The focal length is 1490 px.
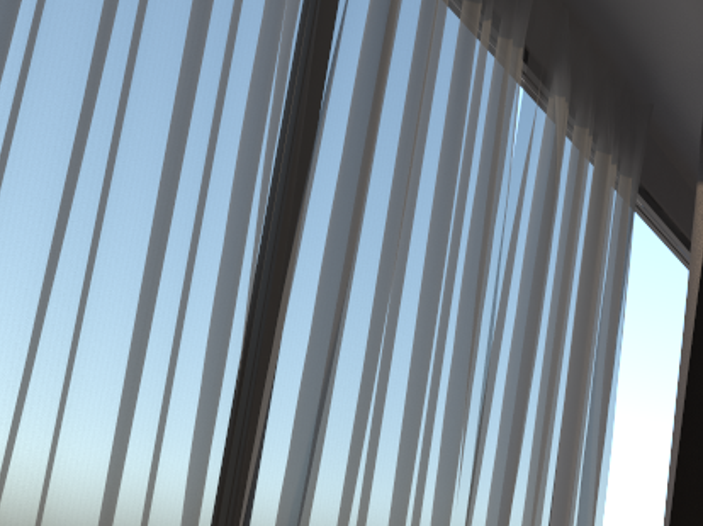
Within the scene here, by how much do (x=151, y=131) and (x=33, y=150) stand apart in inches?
11.4

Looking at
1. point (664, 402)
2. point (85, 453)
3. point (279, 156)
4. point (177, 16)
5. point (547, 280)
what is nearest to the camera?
point (85, 453)

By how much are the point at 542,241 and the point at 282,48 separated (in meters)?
1.41

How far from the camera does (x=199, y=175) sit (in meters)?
2.83

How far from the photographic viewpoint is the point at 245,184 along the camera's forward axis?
291 centimetres

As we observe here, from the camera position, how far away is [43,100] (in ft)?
8.19

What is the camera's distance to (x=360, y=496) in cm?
341

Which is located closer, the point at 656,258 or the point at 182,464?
the point at 182,464

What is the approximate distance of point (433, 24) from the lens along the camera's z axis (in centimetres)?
361

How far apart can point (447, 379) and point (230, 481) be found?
0.99 metres

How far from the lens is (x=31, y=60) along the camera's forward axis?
243 cm

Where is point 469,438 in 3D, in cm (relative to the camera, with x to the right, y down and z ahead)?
(31, 47, 394)

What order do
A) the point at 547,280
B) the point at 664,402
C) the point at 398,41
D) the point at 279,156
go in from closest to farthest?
1. the point at 279,156
2. the point at 398,41
3. the point at 547,280
4. the point at 664,402

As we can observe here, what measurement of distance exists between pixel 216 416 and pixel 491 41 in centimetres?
161

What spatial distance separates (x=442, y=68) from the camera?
3.77 m

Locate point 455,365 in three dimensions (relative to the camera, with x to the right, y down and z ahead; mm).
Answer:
(266, 262, 3808)

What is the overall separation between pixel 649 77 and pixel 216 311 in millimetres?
2444

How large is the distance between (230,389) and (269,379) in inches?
5.5

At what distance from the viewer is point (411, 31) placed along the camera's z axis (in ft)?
11.7

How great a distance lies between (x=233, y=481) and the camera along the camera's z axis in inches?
116

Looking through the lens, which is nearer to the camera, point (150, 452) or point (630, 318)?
point (150, 452)

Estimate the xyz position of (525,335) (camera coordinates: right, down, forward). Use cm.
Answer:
(49, 20, 417)

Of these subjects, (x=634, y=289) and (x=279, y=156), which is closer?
(x=279, y=156)
